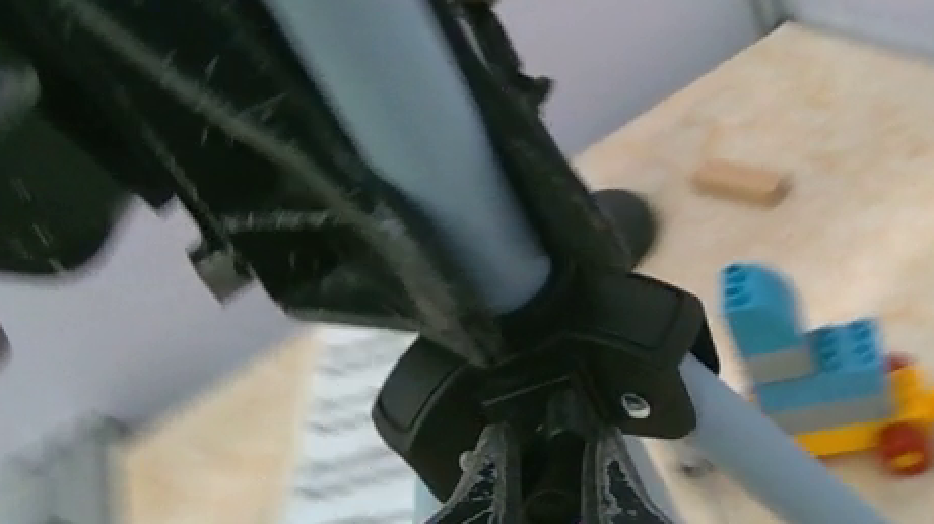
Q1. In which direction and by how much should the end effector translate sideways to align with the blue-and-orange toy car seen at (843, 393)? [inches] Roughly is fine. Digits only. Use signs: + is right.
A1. 5

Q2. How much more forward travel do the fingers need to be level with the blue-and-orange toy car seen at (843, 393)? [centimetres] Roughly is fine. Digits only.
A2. 16

